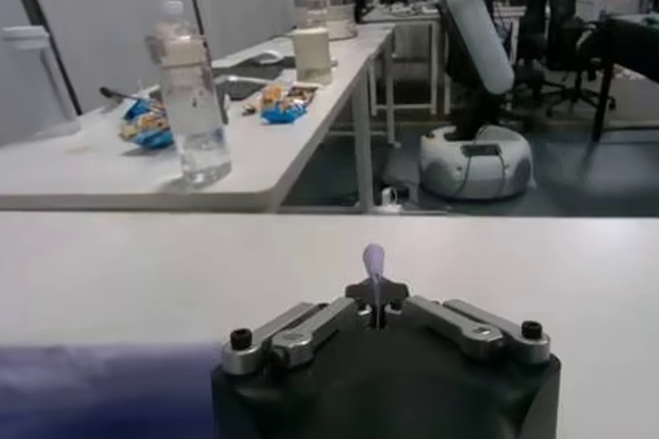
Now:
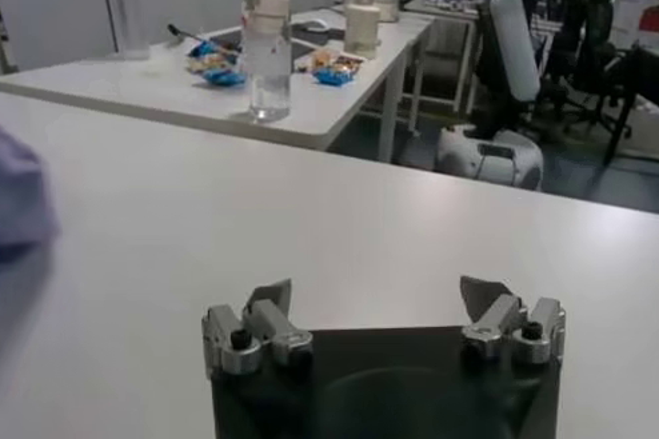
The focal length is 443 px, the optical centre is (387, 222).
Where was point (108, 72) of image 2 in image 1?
[29, 156]
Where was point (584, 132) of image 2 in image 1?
[568, 111]
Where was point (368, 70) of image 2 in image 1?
[325, 96]
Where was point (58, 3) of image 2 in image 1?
out of view
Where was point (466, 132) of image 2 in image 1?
[446, 136]
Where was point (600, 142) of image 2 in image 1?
[586, 118]
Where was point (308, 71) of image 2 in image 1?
[257, 111]
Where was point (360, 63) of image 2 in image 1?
[315, 90]
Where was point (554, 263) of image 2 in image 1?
[568, 324]
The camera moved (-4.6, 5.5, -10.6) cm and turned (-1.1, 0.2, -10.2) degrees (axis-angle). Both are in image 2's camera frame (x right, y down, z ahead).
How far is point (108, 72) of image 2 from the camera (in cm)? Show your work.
In image 1: (29, 156)
Lens distortion: small
Without the rotation = (29, 156) rotated by (1.1, -0.2, 10.2) degrees = (43, 84)
Shift in x = 43 - 108 = -65 px
Pixels from centre = 43 - 387 = -344 px
Depth = (focal length * move right - pixels from centre * move ahead) / shift = (443 * (-4.6) - (-344) * (-10.6)) / (-65) = (-2037.8 - 3646.4) / (-65) = -5684.2 / (-65) = 87.4 cm
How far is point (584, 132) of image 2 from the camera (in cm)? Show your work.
In image 1: (568, 111)
Lens distortion: small
Without the rotation = (568, 111) rotated by (1.1, -0.2, 10.2) degrees = (585, 136)
Shift in y = 136 - 132 = 4 px, too small to triangulate
Depth by eye ~ 359.0 cm
